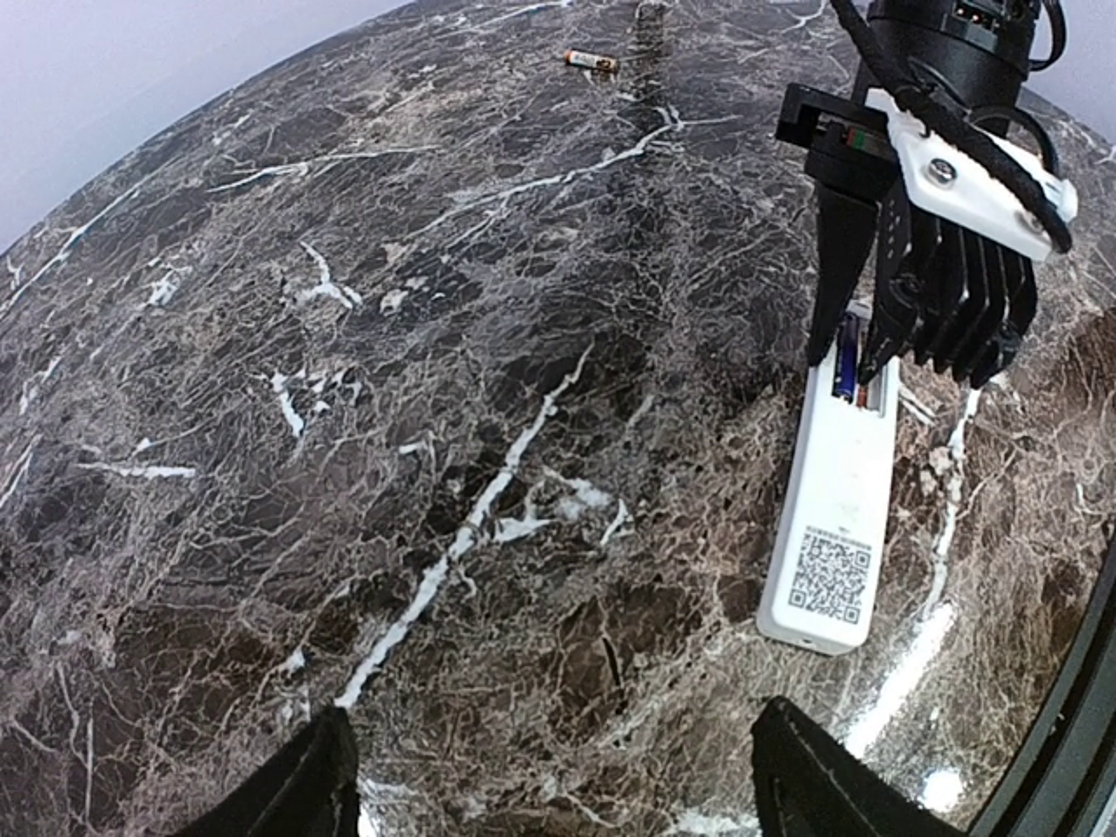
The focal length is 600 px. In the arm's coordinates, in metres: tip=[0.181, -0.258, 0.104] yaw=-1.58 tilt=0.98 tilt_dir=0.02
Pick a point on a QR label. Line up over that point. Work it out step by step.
QR label: pixel (830, 576)
Spot straight below the gripper: (568, 747)
Offset right in the image: about 0.087 m
Offset up in the image: about 0.046 m
Image right, in the arm's axes = (cos(yaw), sin(yaw)) = (cos(-1.58), sin(-1.58)) = (-0.009, -1.000)
Image up, in the arm's axes = (-sin(yaw), cos(yaw)) = (1.000, -0.009)
Move = offset right * image right + offset up * image up = 0.087 * (-0.009, -1.000) + 0.046 * (1.000, -0.009) = (0.045, -0.087) m
Goal = tip + move = (0.181, -0.258) + (0.045, -0.087) = (0.226, -0.345) m
Distance to move = sqrt(0.045^2 + (-0.087)^2) = 0.098 m
Lined up to begin with (within 0.02 m)? 0.098 >= 0.02, so no
